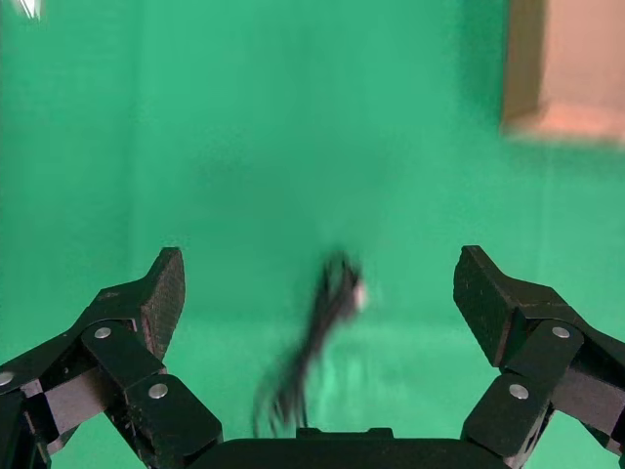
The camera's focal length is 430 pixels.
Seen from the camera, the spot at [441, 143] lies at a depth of 333 millimeters.
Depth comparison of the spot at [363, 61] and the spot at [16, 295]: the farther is the spot at [363, 61].
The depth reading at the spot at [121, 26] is 284 millimeters.
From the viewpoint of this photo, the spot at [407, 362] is 332 millimeters away.
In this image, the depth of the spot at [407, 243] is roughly 329 millimeters.
